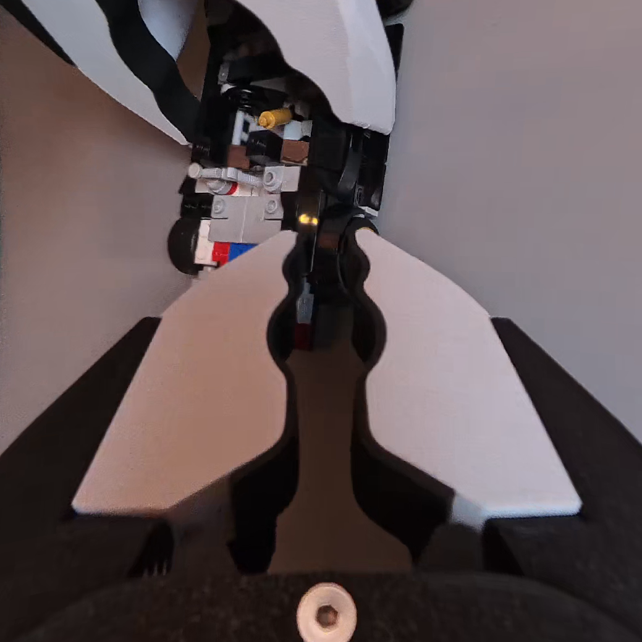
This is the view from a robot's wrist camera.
1. Which of these is closer to the viewer: the point at (511, 162) or the point at (278, 468)?
The point at (278, 468), it seems.
2. Which of these is closer to the viewer: the point at (599, 319) or the point at (640, 606)?
The point at (640, 606), it seems.
3. Which of these is closer to the viewer: the point at (10, 531) or the point at (239, 188)?
The point at (10, 531), it seems.
4. How far would I have to move to get from the point at (239, 188) to the point at (511, 162) in a straight line in centimeters?
About 8.9 centimetres, straight-line.
5. Give me the direct distance from the point at (10, 531) to the point at (278, 468). In centimeters, please.
Roughly 3.3 centimetres in a straight line.
